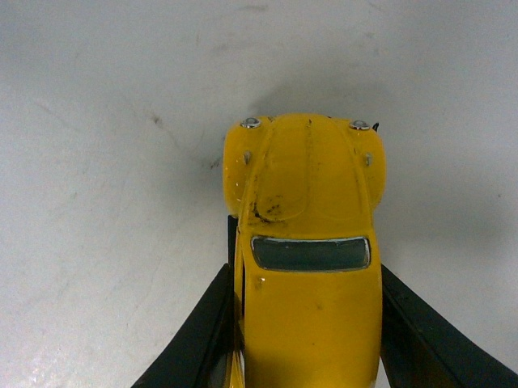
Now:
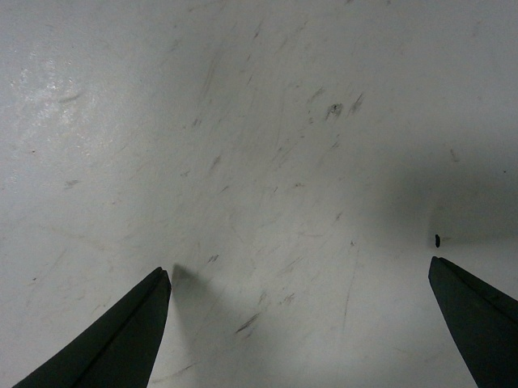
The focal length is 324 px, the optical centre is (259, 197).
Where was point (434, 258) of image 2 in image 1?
on the gripper
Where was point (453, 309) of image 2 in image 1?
on the gripper
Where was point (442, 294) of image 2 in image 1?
on the gripper
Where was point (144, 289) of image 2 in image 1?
on the gripper
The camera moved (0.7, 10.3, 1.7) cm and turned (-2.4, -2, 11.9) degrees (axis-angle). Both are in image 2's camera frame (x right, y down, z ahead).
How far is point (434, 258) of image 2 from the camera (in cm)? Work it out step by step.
Match in image 1: it moves with the camera, so can't triangulate
Depth ≈ 9.4 cm
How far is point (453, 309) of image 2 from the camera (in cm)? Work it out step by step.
Match in image 1: it moves with the camera, so can't triangulate
Depth ≈ 8.8 cm
